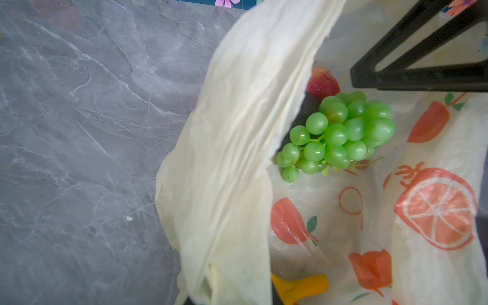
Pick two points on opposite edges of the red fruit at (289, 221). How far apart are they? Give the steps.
Physical size ≈ 3.5 cm
Opposite edges: (273, 230), (301, 216)
Apparent size = √((301 − 273)² + (230 − 216)²) = 31 px
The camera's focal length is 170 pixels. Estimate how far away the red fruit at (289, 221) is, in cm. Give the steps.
Depth = focal length × physical size ÷ apparent size = 170 × 3.5 ÷ 31 = 19.2 cm
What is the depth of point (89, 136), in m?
0.195
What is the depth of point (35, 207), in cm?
15.7
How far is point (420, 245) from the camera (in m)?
0.111
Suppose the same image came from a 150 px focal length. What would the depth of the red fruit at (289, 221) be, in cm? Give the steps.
Depth = focal length × physical size ÷ apparent size = 150 × 3.5 ÷ 31 = 16.9 cm
